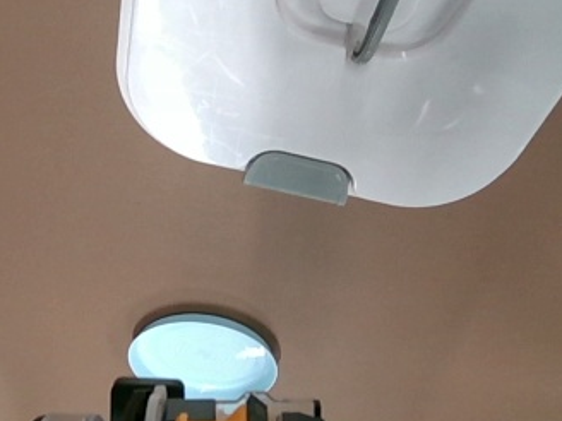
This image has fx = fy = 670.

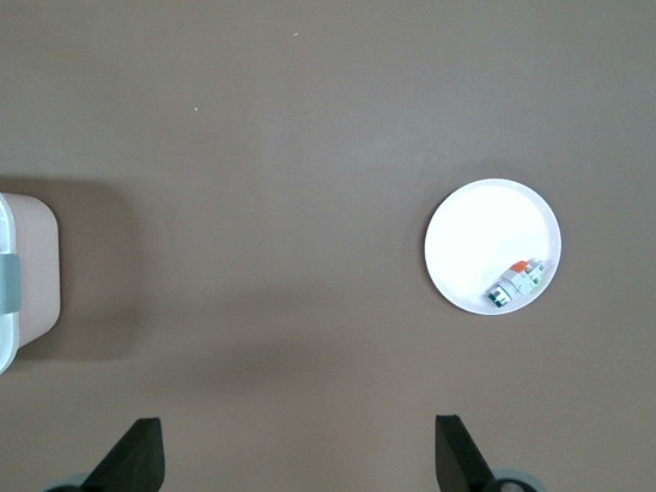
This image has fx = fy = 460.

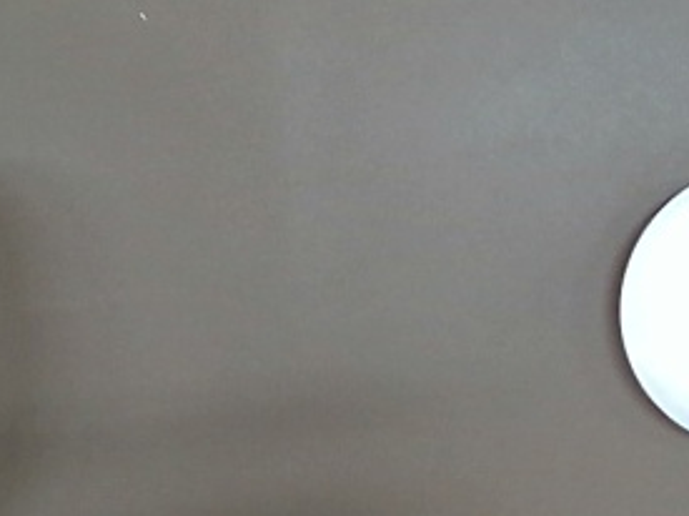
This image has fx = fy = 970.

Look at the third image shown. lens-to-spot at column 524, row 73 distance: 63.2cm.
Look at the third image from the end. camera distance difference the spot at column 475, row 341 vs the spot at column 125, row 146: 17.0cm.
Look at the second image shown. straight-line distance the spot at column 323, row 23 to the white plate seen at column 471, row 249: 36.4cm.
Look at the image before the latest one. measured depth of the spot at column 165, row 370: 66.1cm.
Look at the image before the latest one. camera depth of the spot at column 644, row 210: 63.8cm.
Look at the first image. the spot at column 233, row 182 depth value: 61.1cm.
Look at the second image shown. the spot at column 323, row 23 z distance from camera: 62.1cm.
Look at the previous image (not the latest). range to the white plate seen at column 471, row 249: 64.0cm.
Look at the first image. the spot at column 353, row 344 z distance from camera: 77.4cm.
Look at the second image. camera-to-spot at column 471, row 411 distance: 66.2cm.
